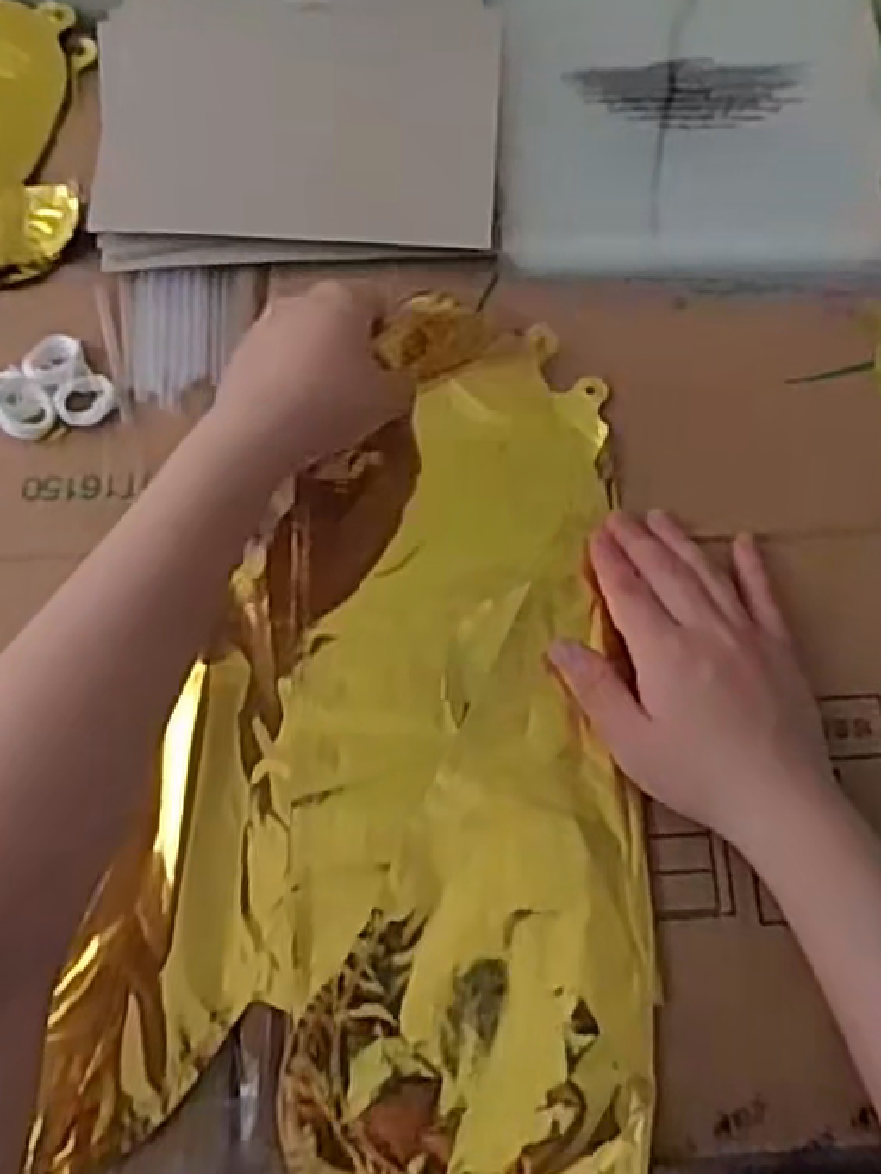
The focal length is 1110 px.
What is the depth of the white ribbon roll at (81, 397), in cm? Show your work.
Opposite edges: (53, 402), (118, 402)
True size ≈ 2.9 cm
Size in pixels = 118 − 53 = 65 px
Depth = focal length × true size / size in pixels = 1110 × 2.9 / 65 = 49.5 cm
